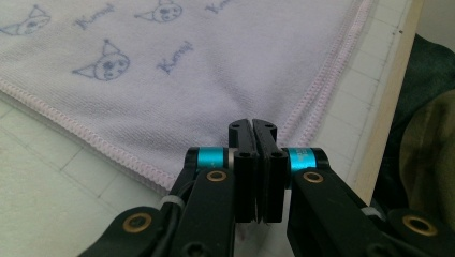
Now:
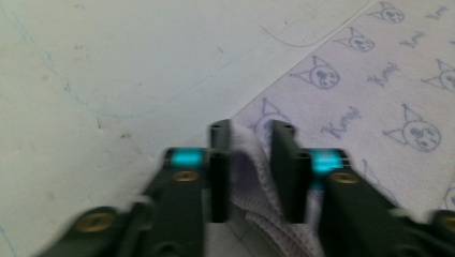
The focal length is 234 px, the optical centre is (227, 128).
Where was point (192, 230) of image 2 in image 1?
on the gripper
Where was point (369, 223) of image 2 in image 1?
on the gripper
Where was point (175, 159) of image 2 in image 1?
on the gripper
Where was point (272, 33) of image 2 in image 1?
out of view
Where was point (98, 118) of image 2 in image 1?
out of view
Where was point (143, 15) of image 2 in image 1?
out of view
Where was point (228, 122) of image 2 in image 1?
moved
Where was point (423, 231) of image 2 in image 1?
on the gripper
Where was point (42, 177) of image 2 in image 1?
out of view
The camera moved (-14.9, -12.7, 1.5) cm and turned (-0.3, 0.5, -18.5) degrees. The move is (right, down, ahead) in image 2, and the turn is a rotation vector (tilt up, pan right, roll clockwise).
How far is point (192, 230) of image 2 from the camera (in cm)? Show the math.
Match in image 1: it moves with the camera, so can't triangulate
Estimated depth ≈ 5.0 cm
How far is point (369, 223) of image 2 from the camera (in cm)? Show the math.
Match in image 1: it moves with the camera, so can't triangulate
Estimated depth ≈ 5.3 cm
